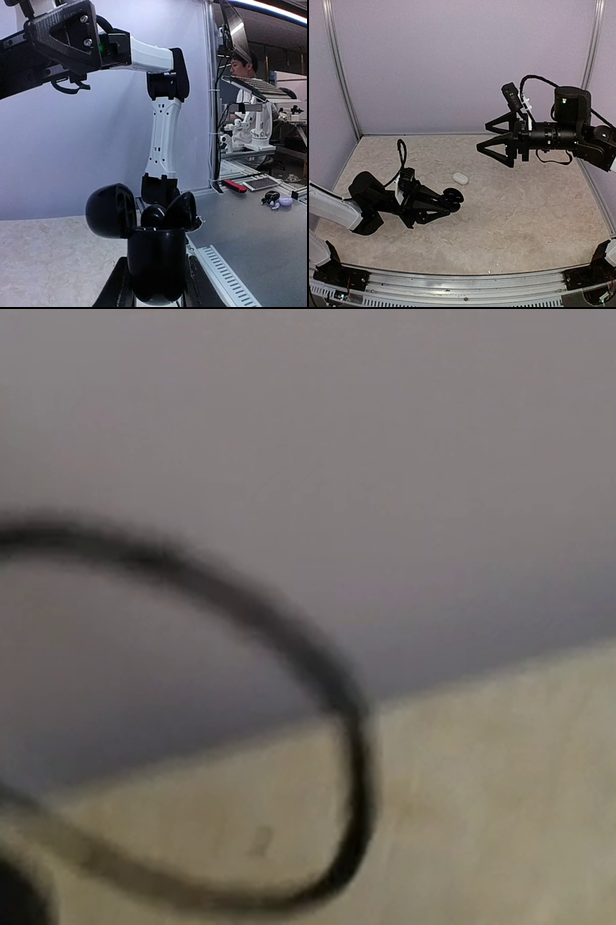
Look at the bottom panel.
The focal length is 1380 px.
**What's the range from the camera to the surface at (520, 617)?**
87.5cm

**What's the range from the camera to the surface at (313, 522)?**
80.3cm

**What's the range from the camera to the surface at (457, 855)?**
69.4cm

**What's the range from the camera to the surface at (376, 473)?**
79.9cm

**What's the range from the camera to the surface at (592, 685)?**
80.5cm

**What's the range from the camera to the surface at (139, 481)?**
76.1cm

